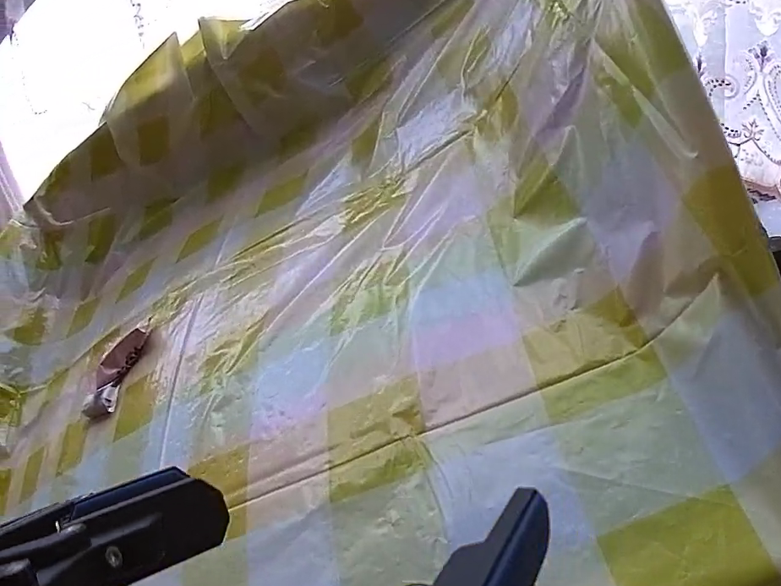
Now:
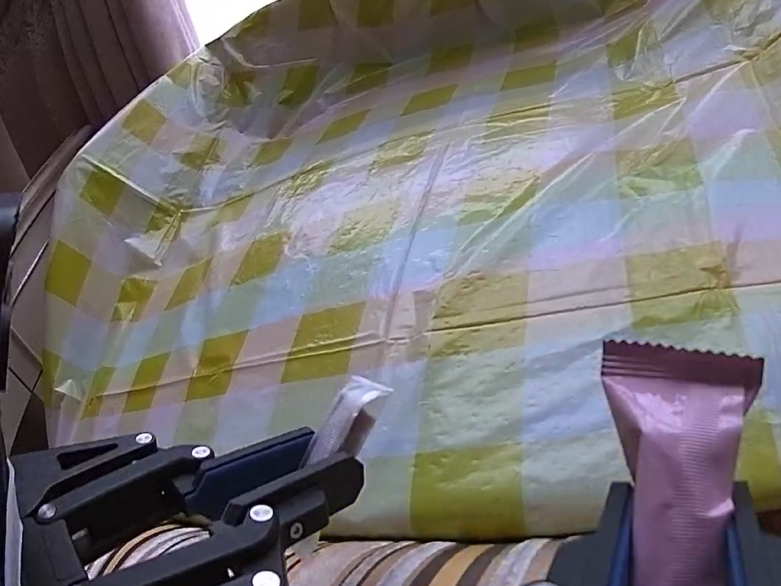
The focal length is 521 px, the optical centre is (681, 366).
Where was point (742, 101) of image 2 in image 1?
[464, 181]
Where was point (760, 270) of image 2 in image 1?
[458, 401]
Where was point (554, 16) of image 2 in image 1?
[312, 116]
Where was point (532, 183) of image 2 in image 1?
[260, 331]
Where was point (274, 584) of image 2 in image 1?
moved
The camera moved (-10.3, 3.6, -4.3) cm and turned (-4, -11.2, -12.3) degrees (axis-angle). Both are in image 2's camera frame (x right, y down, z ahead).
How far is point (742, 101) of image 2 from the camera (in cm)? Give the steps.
Match in image 1: (464, 181)
Lens distortion: too large to triangulate
Depth ≈ 37.9 cm
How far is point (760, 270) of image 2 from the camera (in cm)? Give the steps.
Match in image 1: (458, 401)
Lens distortion: too large to triangulate
Depth ≈ 28.7 cm
